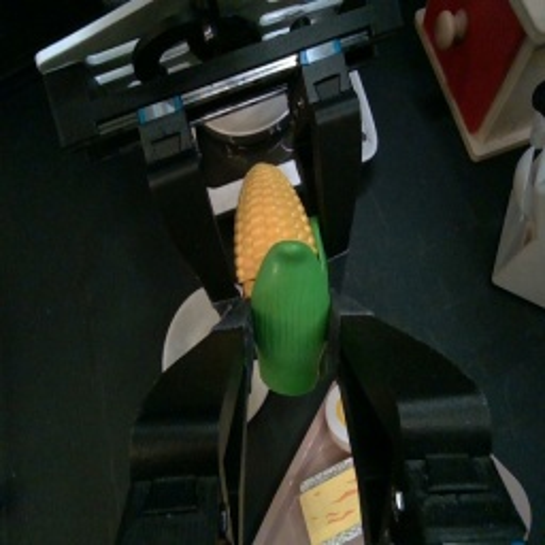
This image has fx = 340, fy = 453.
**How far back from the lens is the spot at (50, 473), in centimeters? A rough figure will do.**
30 centimeters

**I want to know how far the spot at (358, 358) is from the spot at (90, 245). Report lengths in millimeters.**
347 millimeters

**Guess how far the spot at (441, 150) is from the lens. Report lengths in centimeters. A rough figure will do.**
34 centimeters

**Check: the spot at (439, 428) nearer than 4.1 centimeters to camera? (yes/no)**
no

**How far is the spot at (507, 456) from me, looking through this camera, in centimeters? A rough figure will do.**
25 centimeters

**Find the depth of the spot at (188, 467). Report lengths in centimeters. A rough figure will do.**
7 centimeters

